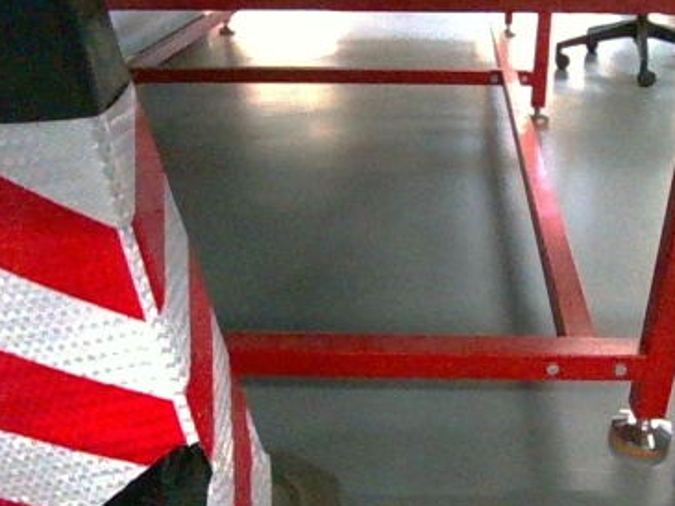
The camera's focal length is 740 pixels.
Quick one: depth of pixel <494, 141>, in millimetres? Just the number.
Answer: 2017
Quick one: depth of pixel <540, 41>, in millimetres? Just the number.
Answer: 1970
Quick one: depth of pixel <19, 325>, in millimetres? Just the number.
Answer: 513
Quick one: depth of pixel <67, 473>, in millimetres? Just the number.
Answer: 553
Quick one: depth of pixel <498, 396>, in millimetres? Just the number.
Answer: 1014
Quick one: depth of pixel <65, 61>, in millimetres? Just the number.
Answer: 466
